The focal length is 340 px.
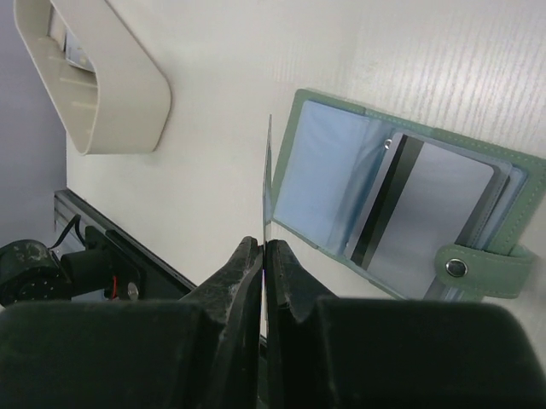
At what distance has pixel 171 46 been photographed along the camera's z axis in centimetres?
35.4

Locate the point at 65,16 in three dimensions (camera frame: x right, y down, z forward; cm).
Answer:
(-21.8, -19.7, 35.1)

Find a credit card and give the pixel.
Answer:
[267, 183]

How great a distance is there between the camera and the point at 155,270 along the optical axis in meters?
0.418

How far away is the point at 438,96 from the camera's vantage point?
184mm

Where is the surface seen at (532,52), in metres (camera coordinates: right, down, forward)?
(0.122, -0.070, 0.155)

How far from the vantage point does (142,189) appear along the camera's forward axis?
43.0 centimetres

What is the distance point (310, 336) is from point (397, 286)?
18.4 cm

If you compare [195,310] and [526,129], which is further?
[526,129]

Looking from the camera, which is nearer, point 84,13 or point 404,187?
point 404,187

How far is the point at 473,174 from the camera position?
16.8cm

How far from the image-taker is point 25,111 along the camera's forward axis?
616 millimetres

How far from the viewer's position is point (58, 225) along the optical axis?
0.699m

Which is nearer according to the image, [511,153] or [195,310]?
[195,310]

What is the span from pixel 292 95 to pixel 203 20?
13.7cm

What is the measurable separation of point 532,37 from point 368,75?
0.082 meters

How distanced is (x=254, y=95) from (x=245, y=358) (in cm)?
25.1

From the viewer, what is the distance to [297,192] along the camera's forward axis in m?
0.256
